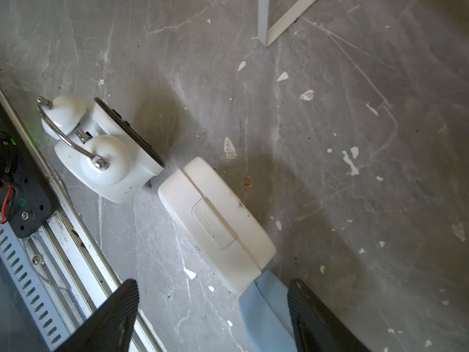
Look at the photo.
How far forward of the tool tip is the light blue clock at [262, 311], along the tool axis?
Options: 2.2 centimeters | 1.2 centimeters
2.2 centimeters
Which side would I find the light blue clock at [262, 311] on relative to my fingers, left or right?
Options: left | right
right
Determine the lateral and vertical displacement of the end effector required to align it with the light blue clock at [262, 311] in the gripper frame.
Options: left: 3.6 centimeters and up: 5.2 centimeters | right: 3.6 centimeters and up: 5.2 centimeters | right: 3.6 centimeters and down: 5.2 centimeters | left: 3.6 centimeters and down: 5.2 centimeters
right: 3.6 centimeters and down: 5.2 centimeters
